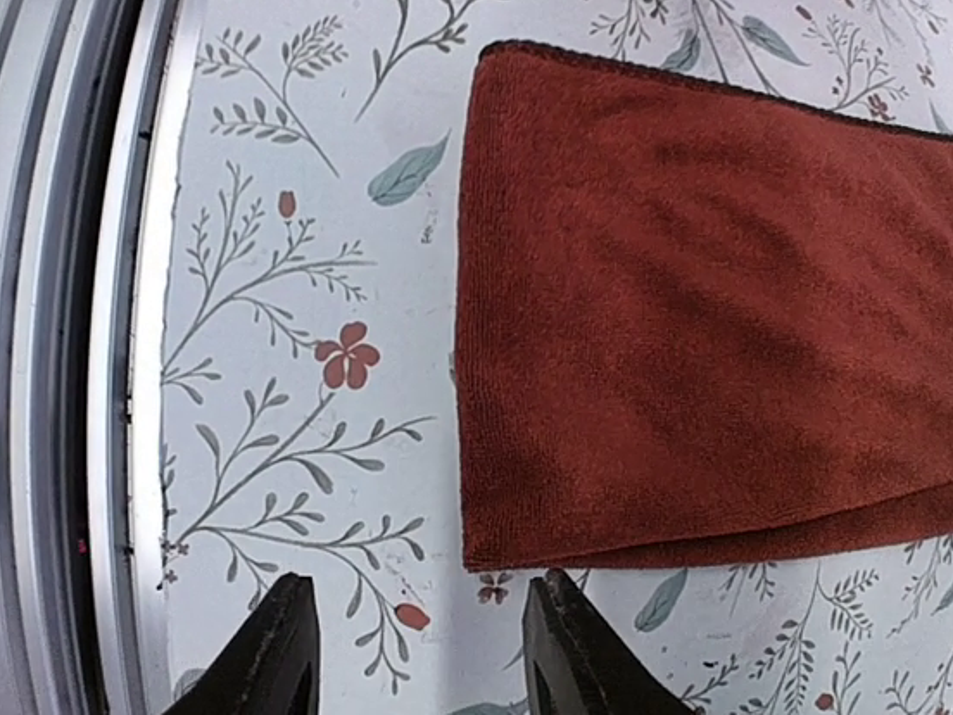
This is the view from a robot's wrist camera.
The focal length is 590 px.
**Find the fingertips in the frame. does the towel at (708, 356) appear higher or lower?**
The towel at (708, 356) is higher in the frame.

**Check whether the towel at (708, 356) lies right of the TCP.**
Yes

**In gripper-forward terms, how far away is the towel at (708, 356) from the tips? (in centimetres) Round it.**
Only counting the approach direction, the towel at (708, 356) is forward of the fingertip plane by 7 centimetres.

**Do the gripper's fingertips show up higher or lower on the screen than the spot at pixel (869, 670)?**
The gripper's fingertips are higher in the picture.

